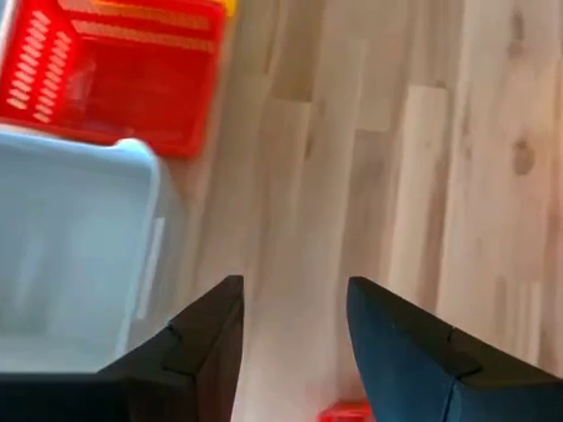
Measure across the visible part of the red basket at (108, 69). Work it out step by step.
Actual size ≈ 15.5 cm
Edge pixels: (7, 46), (215, 83)
Size in the image = √((215 − 7)² + (83 − 46)²) = 211 px
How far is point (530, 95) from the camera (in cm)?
36.8
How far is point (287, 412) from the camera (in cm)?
34.0
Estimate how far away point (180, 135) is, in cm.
34.7
